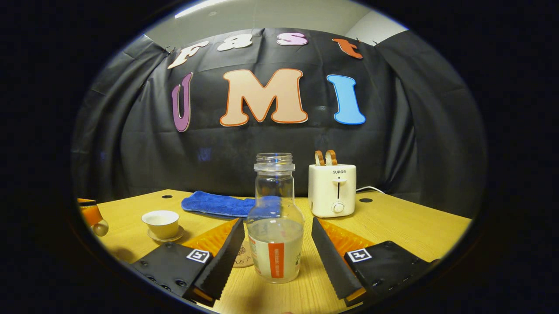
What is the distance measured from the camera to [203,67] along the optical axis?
0.510 metres

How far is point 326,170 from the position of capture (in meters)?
0.347

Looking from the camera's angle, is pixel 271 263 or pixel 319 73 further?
pixel 319 73

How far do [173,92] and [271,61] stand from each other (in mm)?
558

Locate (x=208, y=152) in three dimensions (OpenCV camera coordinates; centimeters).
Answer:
(-31.8, -4.2, 56.7)

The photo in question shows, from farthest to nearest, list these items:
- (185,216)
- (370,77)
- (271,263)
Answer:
(370,77)
(185,216)
(271,263)

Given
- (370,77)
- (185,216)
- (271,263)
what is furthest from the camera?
(370,77)

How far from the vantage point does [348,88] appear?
51.0cm

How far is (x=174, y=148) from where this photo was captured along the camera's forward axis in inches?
22.14

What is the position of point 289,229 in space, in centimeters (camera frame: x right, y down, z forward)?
(0.9, 7.2, 11.5)

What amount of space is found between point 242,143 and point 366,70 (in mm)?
785

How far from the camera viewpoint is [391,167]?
53.2 centimetres

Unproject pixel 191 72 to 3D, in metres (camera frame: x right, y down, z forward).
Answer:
(-0.489, -0.550, 0.500)

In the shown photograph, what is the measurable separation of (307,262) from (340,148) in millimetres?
493

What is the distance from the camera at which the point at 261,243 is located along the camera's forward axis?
11.0 cm

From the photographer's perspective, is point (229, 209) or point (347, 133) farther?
point (347, 133)

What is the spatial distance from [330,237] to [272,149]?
1.566ft

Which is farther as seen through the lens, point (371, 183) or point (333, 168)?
point (371, 183)

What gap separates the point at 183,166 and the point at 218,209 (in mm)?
404

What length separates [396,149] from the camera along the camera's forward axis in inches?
20.19

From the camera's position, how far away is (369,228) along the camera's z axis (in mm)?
257

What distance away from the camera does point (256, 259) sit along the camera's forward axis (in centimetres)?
11.9

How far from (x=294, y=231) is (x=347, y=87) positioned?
2.217ft
